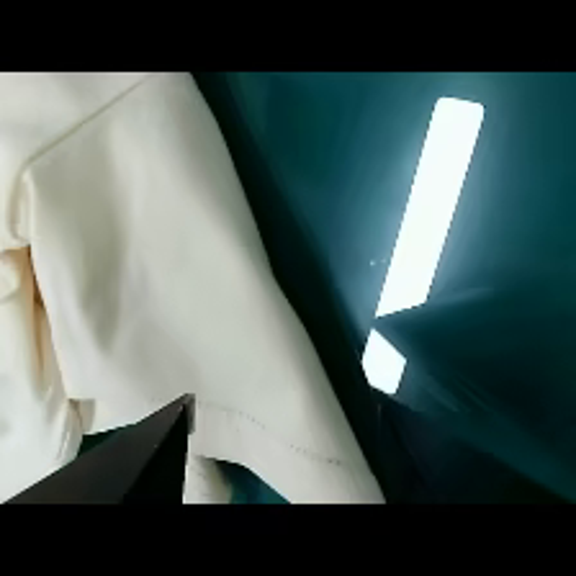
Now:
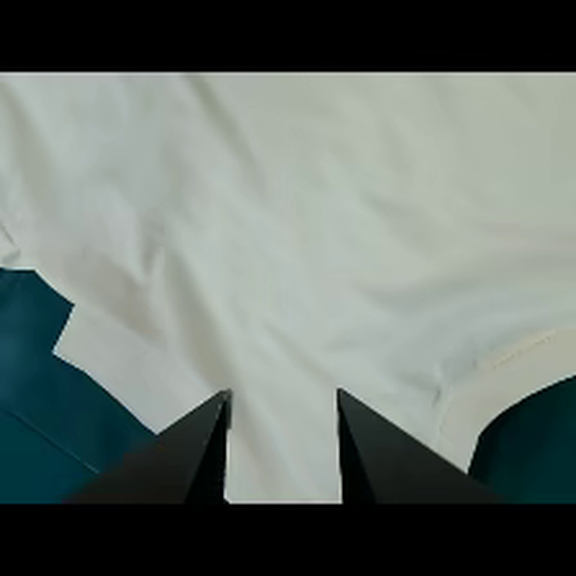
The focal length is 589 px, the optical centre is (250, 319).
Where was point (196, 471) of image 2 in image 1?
on the gripper
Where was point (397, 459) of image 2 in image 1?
on the gripper
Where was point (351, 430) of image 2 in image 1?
on the gripper
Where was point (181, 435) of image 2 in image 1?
on the gripper
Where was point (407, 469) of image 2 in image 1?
on the gripper
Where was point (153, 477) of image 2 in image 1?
on the gripper
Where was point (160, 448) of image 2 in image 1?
on the gripper
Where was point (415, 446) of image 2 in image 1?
on the gripper
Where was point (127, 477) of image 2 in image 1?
on the gripper
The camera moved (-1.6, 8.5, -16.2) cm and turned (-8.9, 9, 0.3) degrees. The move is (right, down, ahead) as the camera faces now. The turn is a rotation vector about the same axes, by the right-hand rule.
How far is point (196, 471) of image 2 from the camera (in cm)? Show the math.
Match in image 1: it moves with the camera, so can't triangulate
Depth by eye: about 12.4 cm
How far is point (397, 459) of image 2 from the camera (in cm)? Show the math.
Match in image 1: it moves with the camera, so can't triangulate
Depth by eye: about 12.0 cm
